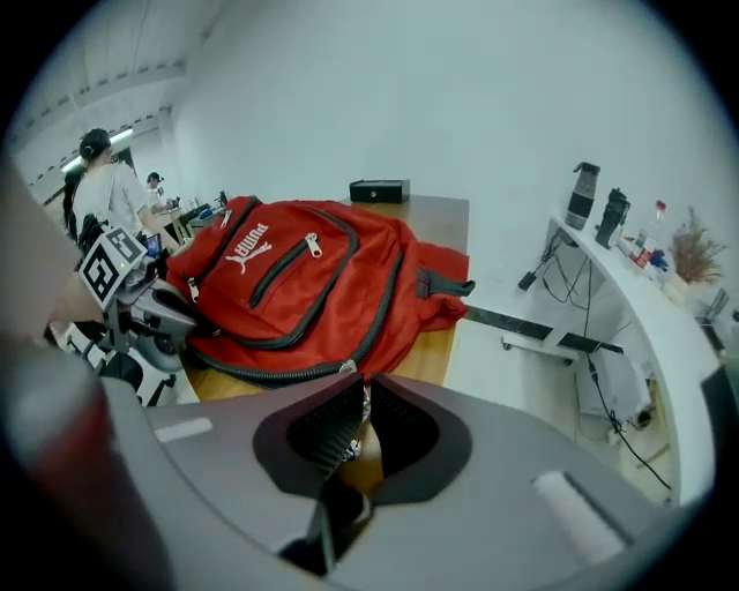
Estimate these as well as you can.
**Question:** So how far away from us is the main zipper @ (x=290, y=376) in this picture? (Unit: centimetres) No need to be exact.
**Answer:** Looks like 15cm.

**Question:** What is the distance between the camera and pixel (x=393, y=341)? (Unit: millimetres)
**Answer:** Looks like 173mm.

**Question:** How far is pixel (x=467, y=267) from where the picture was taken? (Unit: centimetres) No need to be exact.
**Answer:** Depth: 24cm.

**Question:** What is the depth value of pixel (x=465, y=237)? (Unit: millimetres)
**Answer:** Roughly 391mm from the viewpoint.

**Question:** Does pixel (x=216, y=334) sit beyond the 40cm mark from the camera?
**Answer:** No.

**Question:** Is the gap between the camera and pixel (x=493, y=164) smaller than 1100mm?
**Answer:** Yes.

